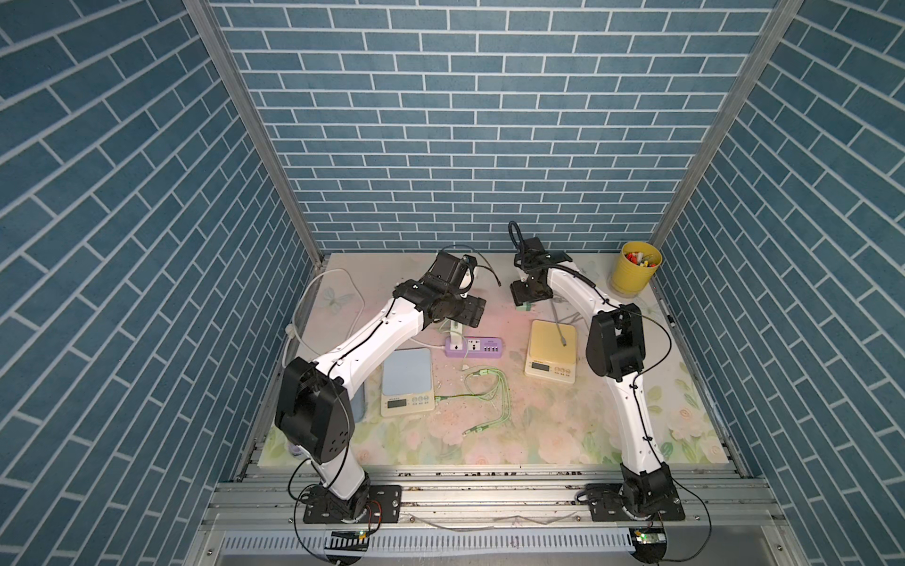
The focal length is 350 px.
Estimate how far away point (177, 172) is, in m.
0.683
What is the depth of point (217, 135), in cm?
78.1
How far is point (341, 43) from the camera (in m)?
0.770
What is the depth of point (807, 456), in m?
0.685
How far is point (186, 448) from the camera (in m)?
0.691
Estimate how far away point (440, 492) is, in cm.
77.9
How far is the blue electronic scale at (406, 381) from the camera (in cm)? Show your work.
Actual span ≈ 13.0 cm
Endpoints: (381, 381), (430, 381)
Span in the image = 430 - 381 = 49 px
Distance = focal length × actual span / span in the image = 350 × 13.0 / 49 = 92.9 cm
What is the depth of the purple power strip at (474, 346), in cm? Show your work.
Actual span ≈ 16.5 cm
Endpoints: (444, 346), (503, 346)
Span in the image = 503 - 444 = 59 px
Distance = focal length × actual span / span in the image = 350 × 16.5 / 59 = 97.9 cm
